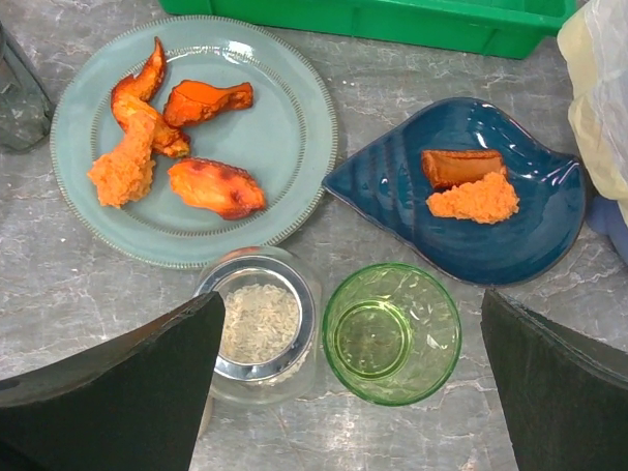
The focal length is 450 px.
Does the blue dish at [498, 254] lie closer than 600 millimetres to the tips of the claw?
A. No B. Yes
Answer: B.
how far left or right do the fingers have to go to be in line with the silver-lidded jar at [267, 375]
A. 45 millimetres to the left B. 45 millimetres to the right
Answer: A.
how far in front of the tool tip is the silver-lidded jar at [267, 375], along the approach
A. 32 millimetres B. 117 millimetres C. 61 millimetres D. 17 millimetres
Answer: D.
